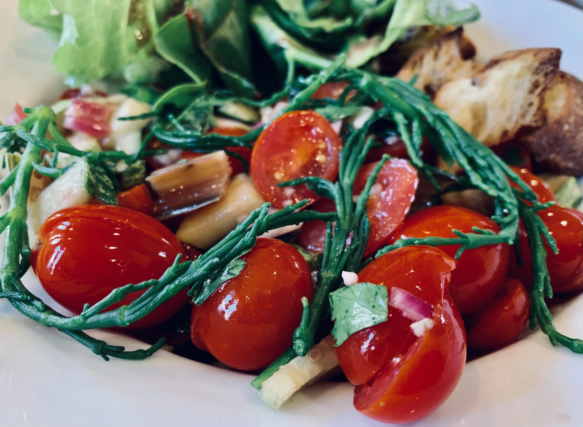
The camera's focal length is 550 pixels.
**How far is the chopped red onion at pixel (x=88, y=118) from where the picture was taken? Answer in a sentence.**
The camera is 15.8 cm from the chopped red onion at pixel (x=88, y=118).

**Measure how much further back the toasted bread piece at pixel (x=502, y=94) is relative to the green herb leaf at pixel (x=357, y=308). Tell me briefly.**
It's 5.3 cm deeper.

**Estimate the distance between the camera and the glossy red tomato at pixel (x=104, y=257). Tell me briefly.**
Roughly 10.6 cm from the viewpoint.

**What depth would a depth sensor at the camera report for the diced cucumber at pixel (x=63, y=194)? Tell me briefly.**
Estimated at 12.1 cm.

